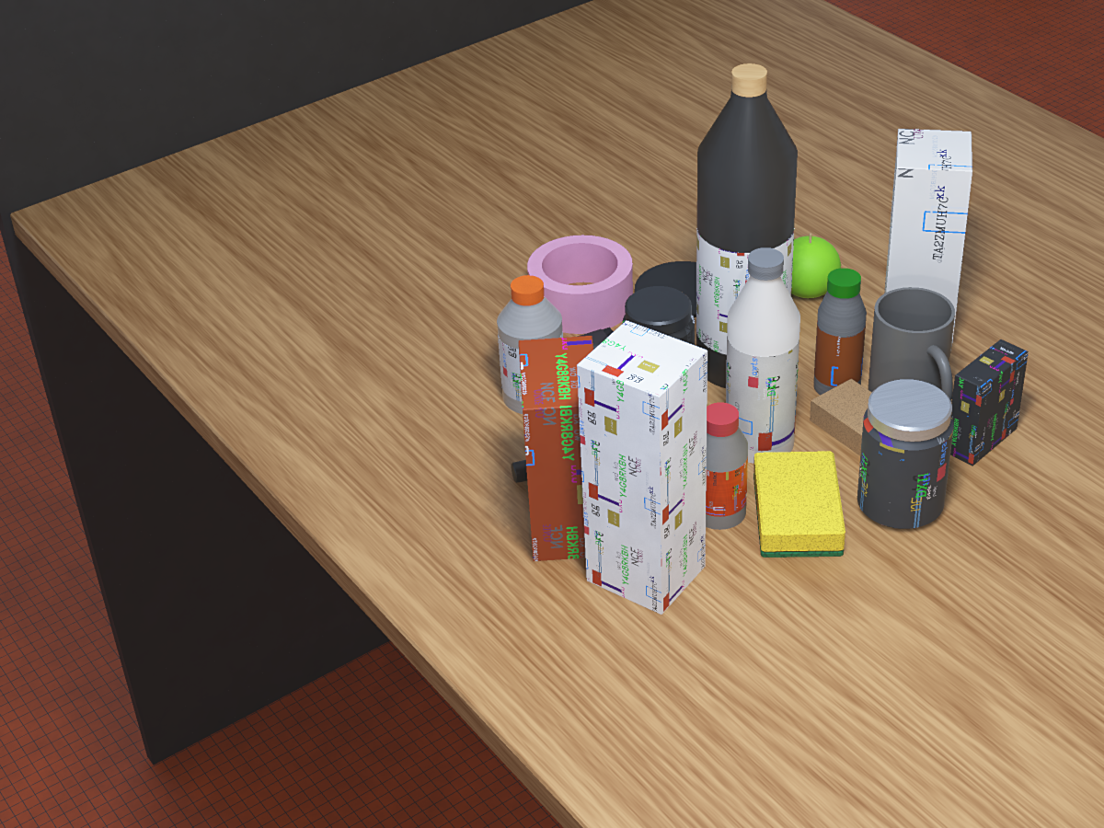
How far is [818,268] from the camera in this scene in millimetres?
1773

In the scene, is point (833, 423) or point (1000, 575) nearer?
point (1000, 575)

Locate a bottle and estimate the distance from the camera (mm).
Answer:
(764, 356), 1541 mm

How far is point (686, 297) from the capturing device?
1.631 m

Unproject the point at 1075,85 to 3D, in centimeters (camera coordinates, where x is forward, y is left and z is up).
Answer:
(400.3, -116.4, 73.1)

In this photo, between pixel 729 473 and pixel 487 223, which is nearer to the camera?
pixel 729 473

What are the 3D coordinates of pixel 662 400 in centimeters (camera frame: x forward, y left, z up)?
(133.8, -8.2, 1.0)

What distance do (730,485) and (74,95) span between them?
0.918 m

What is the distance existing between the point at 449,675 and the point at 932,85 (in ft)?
3.520

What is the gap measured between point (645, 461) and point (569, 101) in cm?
87.5

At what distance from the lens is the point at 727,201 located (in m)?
1.576

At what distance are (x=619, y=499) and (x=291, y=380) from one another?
0.455m

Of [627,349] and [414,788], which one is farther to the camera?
[414,788]

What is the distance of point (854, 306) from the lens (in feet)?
5.330

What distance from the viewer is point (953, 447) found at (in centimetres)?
160.5

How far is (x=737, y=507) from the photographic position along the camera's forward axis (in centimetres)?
154.0

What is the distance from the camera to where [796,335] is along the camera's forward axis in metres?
1.545

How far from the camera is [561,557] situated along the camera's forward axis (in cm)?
152.7
